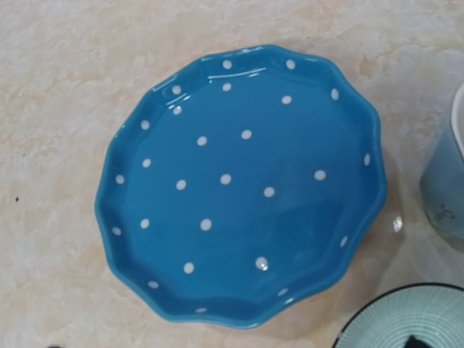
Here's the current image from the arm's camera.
> If you stood in front of the camera looking at it, would the mug be on your right?
no
> To centre the mug in the frame, would a left or right pan of the camera help?
right
